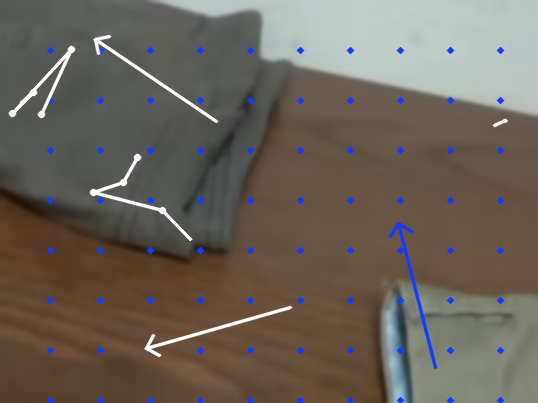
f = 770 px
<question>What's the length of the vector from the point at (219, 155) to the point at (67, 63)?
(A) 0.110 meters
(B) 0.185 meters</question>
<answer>(A)</answer>
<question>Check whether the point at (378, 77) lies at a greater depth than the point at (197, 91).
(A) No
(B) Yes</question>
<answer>(B)</answer>
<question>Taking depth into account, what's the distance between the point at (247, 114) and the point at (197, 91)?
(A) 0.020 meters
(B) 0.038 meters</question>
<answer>(B)</answer>
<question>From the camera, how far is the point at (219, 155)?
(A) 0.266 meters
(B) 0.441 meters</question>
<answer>(B)</answer>
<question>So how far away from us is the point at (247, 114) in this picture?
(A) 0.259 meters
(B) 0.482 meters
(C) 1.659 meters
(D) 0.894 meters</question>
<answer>(B)</answer>
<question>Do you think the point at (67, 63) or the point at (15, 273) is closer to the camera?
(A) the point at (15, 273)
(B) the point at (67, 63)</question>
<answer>(A)</answer>
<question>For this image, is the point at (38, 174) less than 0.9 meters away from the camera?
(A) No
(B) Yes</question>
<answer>(B)</answer>
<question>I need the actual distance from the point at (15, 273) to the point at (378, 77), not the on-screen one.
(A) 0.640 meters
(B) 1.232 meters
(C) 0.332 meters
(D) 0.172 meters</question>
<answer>(C)</answer>
